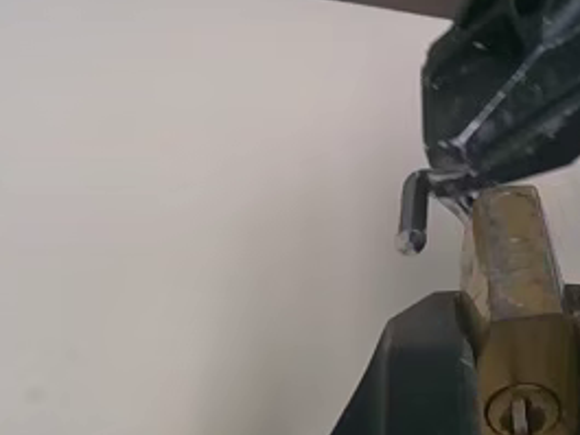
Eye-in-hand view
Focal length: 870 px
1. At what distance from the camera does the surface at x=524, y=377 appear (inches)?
3.4 in
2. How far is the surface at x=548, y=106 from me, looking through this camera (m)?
0.129 m
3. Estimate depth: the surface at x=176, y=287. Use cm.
30.0 cm
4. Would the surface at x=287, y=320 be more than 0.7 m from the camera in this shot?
no
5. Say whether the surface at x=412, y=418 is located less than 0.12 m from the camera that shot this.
yes
